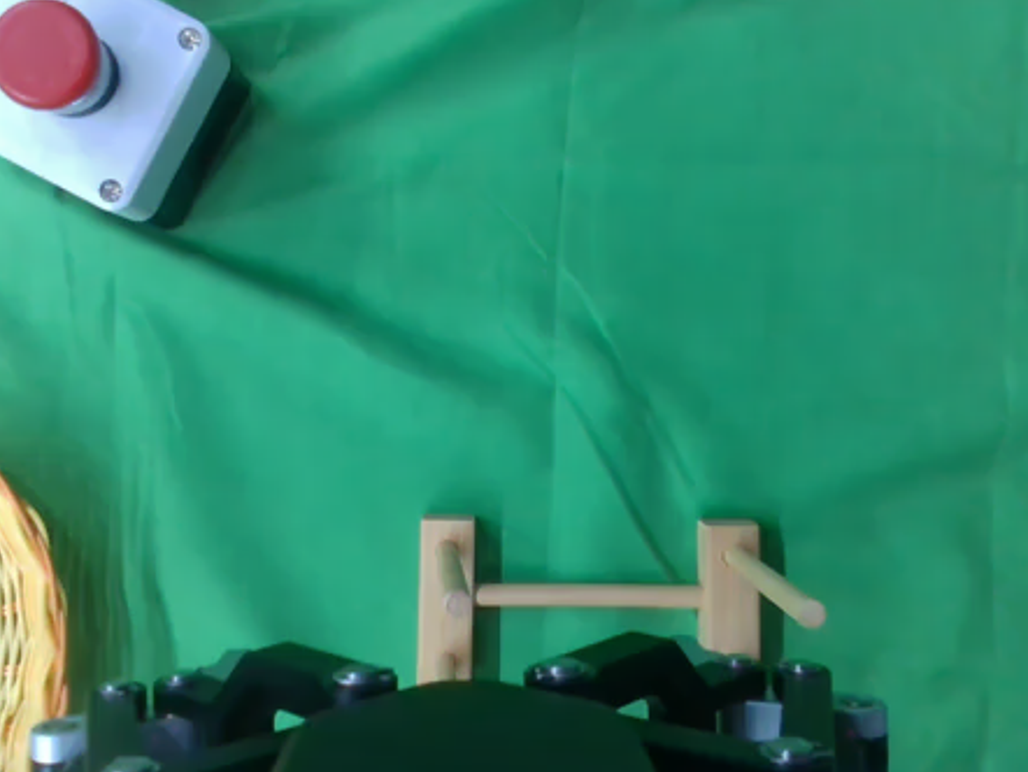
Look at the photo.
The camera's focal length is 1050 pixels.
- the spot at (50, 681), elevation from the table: 23 millimetres.
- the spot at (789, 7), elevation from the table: 0 millimetres.
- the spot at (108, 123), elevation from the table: 66 millimetres.
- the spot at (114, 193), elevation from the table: 63 millimetres.
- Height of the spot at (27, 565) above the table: 21 millimetres.
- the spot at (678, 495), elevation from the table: 0 millimetres.
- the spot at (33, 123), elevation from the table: 66 millimetres.
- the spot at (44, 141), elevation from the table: 66 millimetres.
